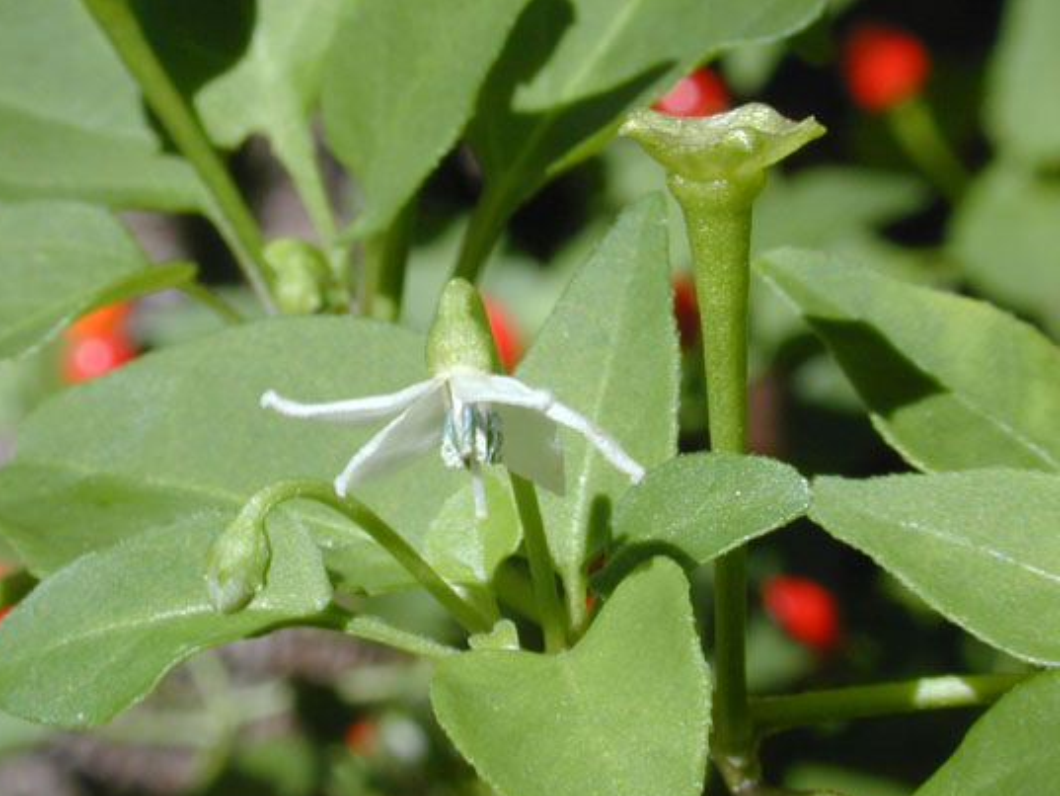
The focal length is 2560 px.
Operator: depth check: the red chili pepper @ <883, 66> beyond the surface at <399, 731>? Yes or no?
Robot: yes
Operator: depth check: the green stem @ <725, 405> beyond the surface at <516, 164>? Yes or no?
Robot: no
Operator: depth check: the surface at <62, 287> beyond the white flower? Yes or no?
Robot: yes
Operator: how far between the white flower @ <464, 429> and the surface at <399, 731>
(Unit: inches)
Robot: 3.5
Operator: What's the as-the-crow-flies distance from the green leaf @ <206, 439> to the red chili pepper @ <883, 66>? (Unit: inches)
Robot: 4.8
